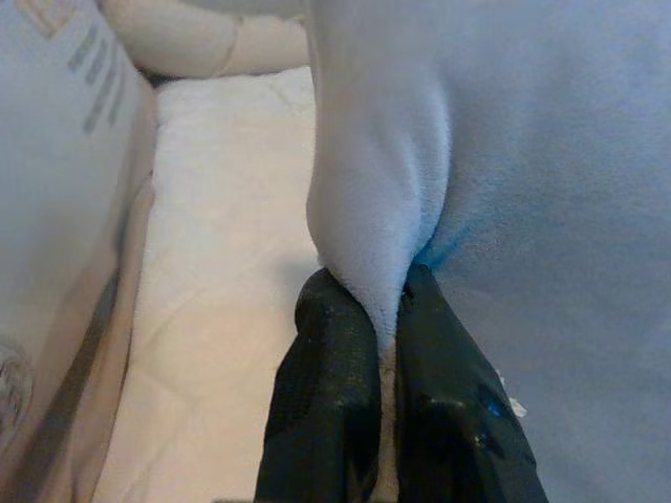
depth reading for the spot at <138, 418>: 321 mm
direct distance the spot at <155, 365>–the spot at <526, 104>: 354 mm
direct distance the spot at <138, 418>–the spot at <7, 305>: 124 mm
the spot at <221, 203> or the spot at <526, 104> nearer camera: The spot at <526, 104>
depth gap the spot at <155, 365> vs the spot at <7, 305>: 102 mm
